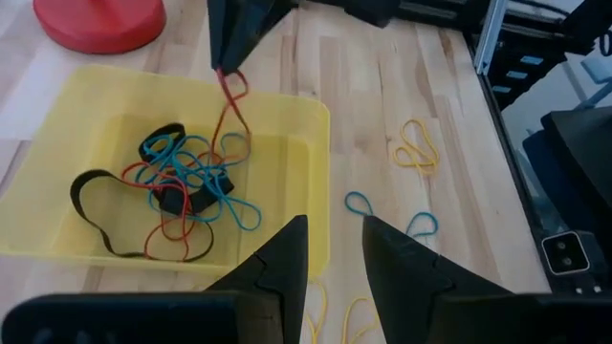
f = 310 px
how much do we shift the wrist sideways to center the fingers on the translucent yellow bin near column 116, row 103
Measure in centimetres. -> left 22.4 centimetres
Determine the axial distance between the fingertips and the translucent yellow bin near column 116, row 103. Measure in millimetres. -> approx. 249 millimetres
